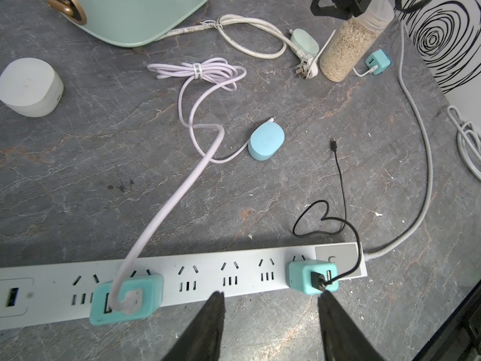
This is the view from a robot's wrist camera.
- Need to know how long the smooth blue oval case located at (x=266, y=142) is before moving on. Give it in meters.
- 0.062 m
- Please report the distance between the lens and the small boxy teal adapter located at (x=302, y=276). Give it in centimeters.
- 20.0 cm
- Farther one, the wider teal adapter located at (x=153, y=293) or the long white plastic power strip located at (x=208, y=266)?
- The long white plastic power strip
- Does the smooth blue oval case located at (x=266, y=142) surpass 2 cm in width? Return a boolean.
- True
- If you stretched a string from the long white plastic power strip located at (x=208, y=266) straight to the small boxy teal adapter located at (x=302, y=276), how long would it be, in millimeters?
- 98 mm
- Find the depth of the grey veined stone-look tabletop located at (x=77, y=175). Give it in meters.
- 0.226 m
